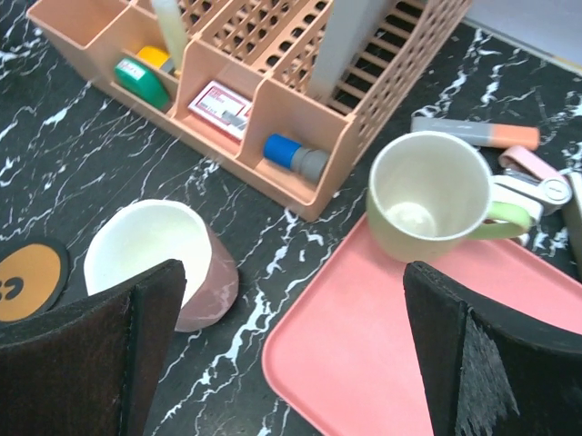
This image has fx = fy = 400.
### Because of the orange marked coaster @ x=26, y=274, which side of the frame is the safe lane, left or right?
Options: left | right
right

### Poking the orange marked coaster @ x=26, y=274 so it moves toward the image's vertical centre line: right or left side?
Options: left | right
left

